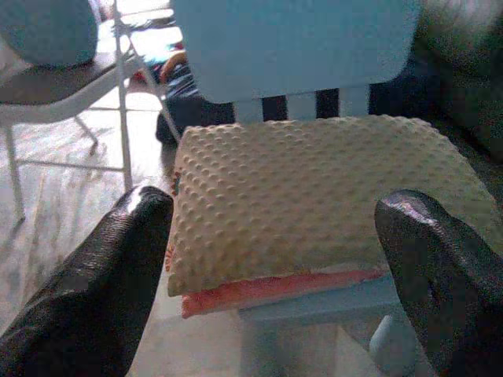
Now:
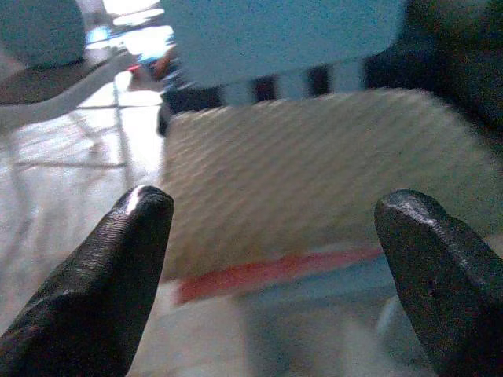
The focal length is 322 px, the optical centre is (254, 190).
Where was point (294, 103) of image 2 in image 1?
[304, 122]
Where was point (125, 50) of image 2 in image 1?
[133, 55]
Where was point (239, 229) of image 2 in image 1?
[249, 246]
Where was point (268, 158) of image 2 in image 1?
[279, 176]
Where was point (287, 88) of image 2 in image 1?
[295, 109]
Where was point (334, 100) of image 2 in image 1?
[342, 124]
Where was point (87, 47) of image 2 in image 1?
[97, 50]
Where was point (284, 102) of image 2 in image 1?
[294, 121]
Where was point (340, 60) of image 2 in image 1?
[350, 83]
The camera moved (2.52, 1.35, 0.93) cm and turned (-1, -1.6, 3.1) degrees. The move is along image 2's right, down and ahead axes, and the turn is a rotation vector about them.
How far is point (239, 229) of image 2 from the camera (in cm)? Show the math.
In image 1: (249, 246)
Lens distortion: small
Without the rotation = (249, 246) rotated by (1, 1.6, -3.1) degrees = (261, 240)
Disparity in x = 261 - 239 = 22 px
Pixels from centre = 261 - 254 = 7 px
Depth = (focal length * move right - pixels from centre * move ahead) / disparity = (322 * 2.52 - 7 * 0.93) / 22 = (811.44 - 6.51) / 22 = 804.93 / 22 = 36.6 cm
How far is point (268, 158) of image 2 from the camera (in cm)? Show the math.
In image 1: (279, 176)
Lens distortion: small
Without the rotation = (279, 176) rotated by (1, 1.6, -3.1) degrees = (287, 169)
Disparity in x = 287 - 268 = 19 px
Pixels from centre = 287 - 254 = 33 px
Depth = (focal length * move right - pixels from centre * move ahead) / disparity = (322 * 2.52 - 33 * 0.93) / 19 = (811.44 - 30.69) / 19 = 780.75 / 19 = 41.1 cm
